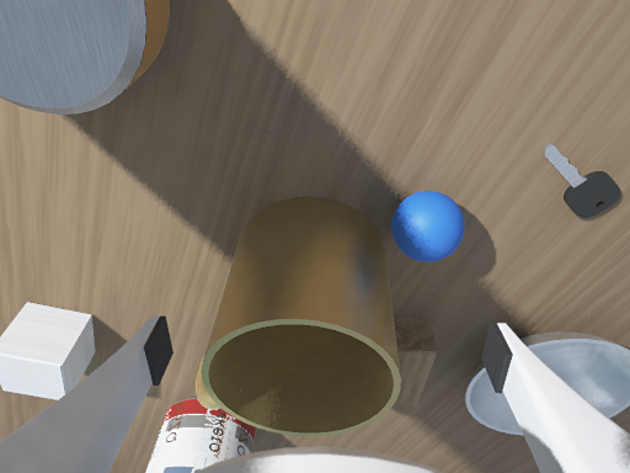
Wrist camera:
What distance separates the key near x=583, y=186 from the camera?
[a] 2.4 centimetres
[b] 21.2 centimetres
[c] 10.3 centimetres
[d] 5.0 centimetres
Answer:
[b]
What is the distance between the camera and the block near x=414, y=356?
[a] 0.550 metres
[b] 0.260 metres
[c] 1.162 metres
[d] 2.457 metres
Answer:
[b]
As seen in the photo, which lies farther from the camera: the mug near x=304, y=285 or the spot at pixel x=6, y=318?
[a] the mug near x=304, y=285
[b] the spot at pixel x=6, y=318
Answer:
[b]
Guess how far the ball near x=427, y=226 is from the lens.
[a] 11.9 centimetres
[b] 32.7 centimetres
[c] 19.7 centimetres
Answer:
[c]
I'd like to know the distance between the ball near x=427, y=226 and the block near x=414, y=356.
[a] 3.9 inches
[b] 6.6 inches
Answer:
[a]
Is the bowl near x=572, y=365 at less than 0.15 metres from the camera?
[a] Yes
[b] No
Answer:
[b]
